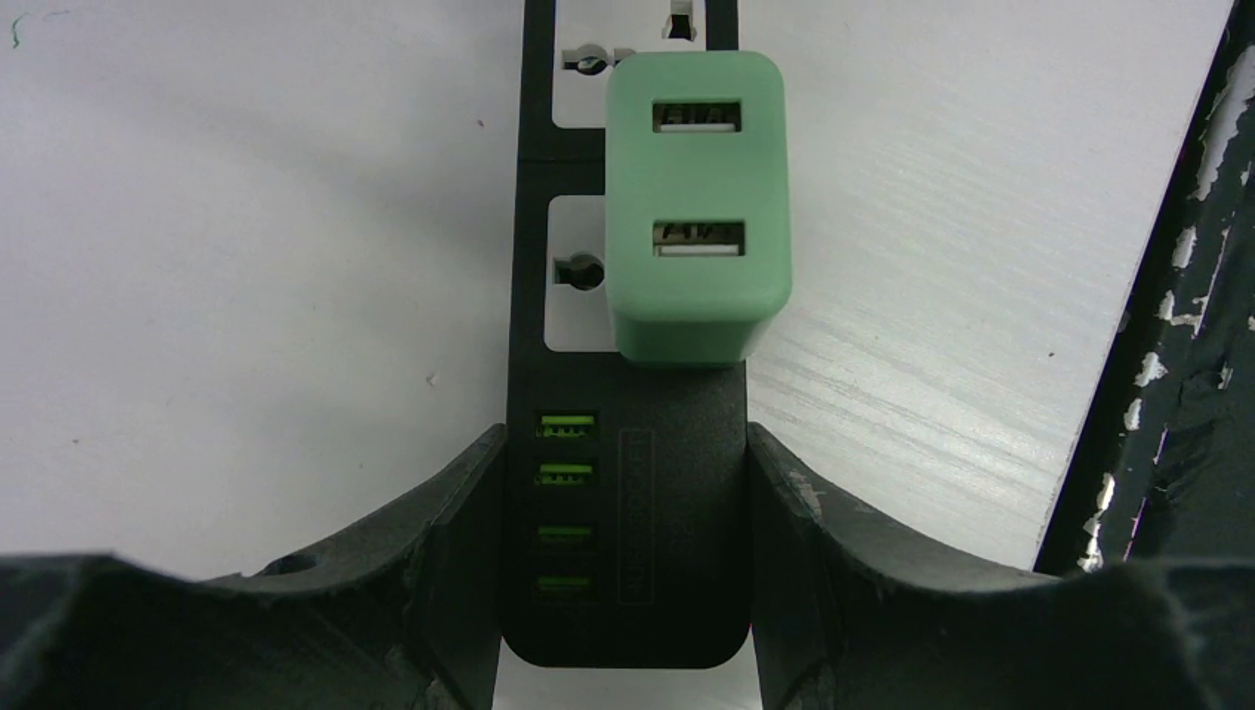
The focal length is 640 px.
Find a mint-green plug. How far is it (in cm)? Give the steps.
Location: (699, 209)
Edges: (606, 208), (789, 208)
Apparent span = 789 − 606 = 183 px
Real span ≈ 2.5 cm
Depth = focal length × real span / apparent span = 640 × 2.5 / 183 = 8.7 cm
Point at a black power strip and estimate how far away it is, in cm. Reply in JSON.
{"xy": [628, 488], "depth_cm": 12.5}
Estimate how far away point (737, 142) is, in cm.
8.7
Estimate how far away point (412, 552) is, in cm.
7.8
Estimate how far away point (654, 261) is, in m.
0.085
